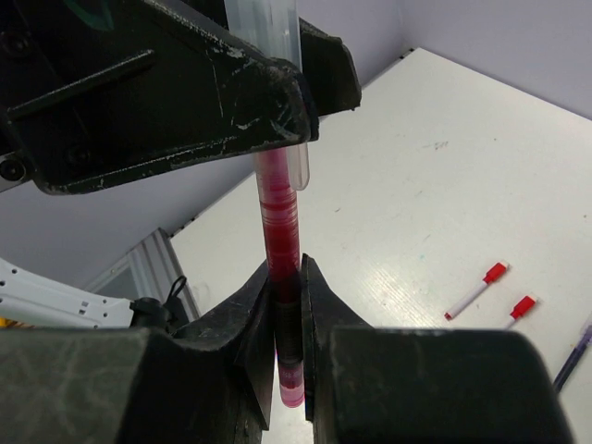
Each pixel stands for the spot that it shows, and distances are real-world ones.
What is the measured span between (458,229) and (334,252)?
19.8 centimetres

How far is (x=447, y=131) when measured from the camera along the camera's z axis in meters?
0.66

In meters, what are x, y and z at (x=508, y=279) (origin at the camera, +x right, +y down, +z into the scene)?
(0.277, 0.081, 0.487)

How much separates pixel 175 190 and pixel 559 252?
2.278ft

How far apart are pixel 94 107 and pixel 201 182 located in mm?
731

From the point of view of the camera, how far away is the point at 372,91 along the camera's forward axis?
790 mm

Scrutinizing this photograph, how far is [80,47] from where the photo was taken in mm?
86

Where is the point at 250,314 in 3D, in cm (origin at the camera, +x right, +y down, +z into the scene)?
(-1.3, 2.3, 8.6)

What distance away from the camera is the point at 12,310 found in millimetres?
399

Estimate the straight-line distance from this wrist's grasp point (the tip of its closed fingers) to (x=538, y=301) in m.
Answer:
0.45

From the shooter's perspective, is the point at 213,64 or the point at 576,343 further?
the point at 576,343

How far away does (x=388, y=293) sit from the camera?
0.54 m

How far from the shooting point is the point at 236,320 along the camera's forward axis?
82 millimetres

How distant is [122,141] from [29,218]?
28.49 inches

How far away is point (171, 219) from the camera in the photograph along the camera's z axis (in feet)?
2.69

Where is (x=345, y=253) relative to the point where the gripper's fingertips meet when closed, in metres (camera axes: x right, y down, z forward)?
(0.076, 0.038, 0.455)

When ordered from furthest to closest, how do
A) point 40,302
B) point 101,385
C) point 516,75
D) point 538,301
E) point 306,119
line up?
point 516,75 > point 538,301 > point 40,302 > point 306,119 > point 101,385

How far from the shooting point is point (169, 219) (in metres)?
0.82

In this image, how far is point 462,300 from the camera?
493 mm

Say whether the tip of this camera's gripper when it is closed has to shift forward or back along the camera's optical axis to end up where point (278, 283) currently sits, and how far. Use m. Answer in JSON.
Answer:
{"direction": "back", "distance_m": 0.040}

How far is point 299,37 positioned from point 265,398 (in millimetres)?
77

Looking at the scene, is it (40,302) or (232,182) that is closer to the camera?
(40,302)

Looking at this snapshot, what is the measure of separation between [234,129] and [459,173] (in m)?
0.60

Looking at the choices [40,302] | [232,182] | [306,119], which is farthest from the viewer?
[232,182]

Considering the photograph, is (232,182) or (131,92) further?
(232,182)

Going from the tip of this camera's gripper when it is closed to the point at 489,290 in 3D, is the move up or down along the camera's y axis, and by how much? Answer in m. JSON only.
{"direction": "down", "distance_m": 0.078}

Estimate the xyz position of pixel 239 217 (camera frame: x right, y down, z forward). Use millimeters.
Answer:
(-130, -4, 743)
